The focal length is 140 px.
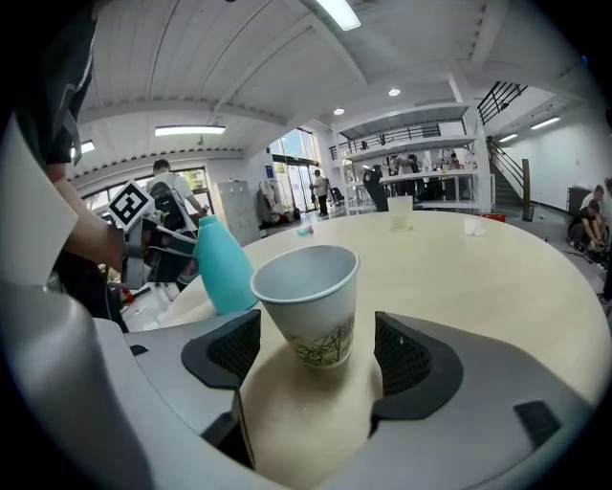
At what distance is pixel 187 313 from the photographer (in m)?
0.196

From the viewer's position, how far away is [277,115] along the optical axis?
2.426m

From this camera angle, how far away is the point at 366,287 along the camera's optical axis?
0.197 metres

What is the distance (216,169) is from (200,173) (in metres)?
0.471

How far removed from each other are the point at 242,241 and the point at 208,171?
2.160 m

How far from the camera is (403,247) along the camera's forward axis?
0.969 feet

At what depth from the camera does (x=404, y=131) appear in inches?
197.36

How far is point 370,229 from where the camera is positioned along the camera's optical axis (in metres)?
0.489

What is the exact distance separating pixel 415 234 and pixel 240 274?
0.422 metres

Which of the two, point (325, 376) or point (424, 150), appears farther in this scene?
point (424, 150)

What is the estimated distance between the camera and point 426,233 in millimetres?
343

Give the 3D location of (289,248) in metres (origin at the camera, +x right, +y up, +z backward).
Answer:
(-0.078, -0.013, -0.465)

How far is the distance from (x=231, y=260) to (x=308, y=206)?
257.89 inches

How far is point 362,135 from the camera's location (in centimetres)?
202.1

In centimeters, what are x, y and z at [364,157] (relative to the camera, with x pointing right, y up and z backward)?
(81.4, 137.1, -200.3)

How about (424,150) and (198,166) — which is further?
(198,166)

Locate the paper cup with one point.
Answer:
[311,300]

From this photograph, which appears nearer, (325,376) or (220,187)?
(325,376)
